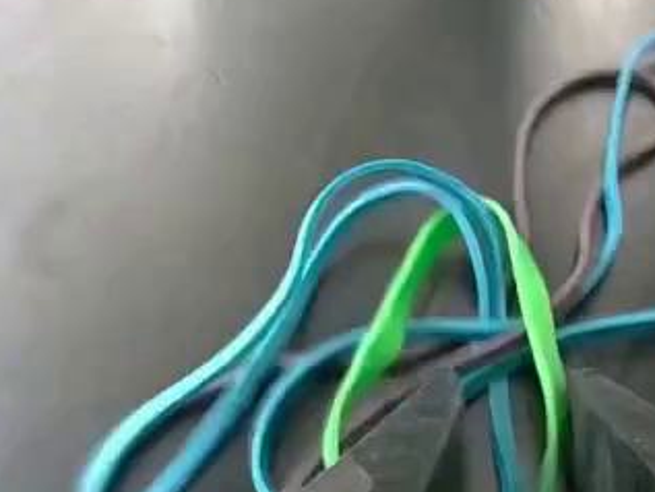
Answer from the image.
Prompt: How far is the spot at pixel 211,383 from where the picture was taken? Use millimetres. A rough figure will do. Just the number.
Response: 126

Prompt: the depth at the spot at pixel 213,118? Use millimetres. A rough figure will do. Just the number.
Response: 175

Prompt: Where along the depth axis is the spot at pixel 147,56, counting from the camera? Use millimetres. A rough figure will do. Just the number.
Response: 195

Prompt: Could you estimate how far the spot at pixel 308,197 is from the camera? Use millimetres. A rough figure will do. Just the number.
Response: 153

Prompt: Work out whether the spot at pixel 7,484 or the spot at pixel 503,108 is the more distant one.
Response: spot at pixel 503,108

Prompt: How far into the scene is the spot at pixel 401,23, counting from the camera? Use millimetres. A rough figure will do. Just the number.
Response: 187

